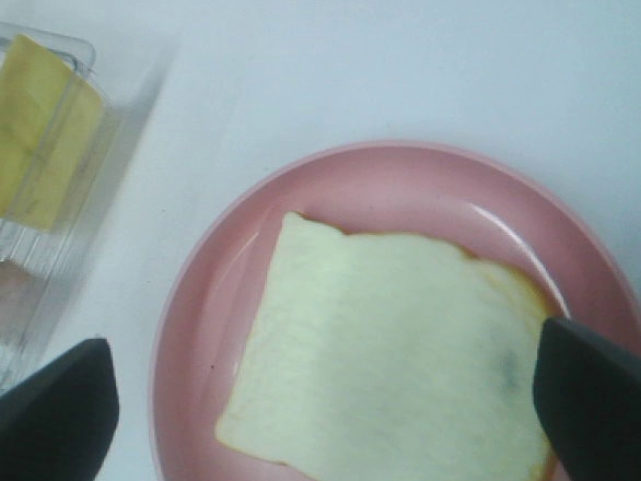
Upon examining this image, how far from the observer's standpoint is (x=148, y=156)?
309 millimetres

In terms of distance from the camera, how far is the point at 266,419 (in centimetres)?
23.4

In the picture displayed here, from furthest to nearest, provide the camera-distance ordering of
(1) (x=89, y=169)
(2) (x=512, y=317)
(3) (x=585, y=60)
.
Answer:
(1) (x=89, y=169), (3) (x=585, y=60), (2) (x=512, y=317)

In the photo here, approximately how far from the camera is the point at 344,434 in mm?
228

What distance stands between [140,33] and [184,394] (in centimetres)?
21.5

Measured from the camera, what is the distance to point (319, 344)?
234 mm

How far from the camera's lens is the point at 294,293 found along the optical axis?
242 millimetres

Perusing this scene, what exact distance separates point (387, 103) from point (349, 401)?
6.00 inches

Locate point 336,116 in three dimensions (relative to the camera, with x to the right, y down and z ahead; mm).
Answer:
(8, -66, 291)

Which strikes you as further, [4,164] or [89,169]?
[89,169]

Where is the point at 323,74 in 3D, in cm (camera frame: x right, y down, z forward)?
(0.1, -9.1, 29.8)

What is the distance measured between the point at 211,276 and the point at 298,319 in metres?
0.052

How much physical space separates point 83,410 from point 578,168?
0.773ft

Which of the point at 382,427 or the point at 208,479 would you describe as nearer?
the point at 382,427

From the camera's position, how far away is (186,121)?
309 mm

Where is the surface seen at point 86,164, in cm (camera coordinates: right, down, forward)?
(-13.0, -4.3, 30.5)

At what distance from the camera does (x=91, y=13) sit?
0.341 metres

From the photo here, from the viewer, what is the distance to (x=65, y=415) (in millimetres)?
99

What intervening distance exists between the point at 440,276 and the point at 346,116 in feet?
0.345

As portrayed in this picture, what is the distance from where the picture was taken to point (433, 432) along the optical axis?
221 mm

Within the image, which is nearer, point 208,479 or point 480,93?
point 208,479

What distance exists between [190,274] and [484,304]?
131 millimetres

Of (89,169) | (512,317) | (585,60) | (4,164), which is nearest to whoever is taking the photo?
(512,317)
